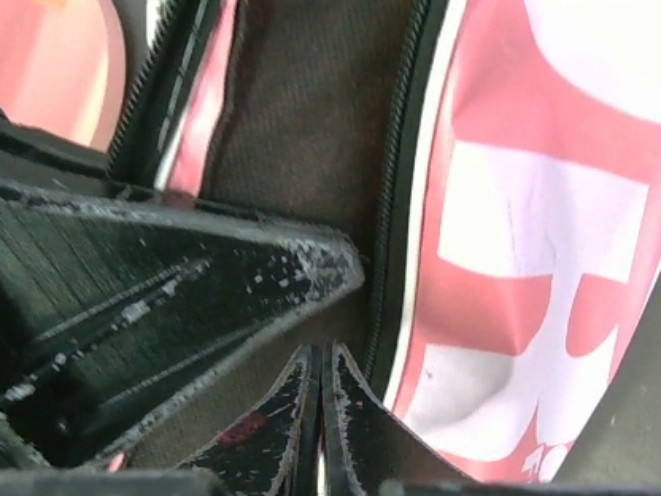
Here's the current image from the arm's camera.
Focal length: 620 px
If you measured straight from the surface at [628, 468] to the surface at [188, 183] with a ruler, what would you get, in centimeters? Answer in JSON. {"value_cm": 22.7}
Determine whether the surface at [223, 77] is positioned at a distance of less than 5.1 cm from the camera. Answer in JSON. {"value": false}
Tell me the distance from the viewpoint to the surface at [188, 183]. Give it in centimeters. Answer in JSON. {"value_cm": 13.2}
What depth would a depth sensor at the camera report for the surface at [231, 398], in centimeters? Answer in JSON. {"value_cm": 16.3}
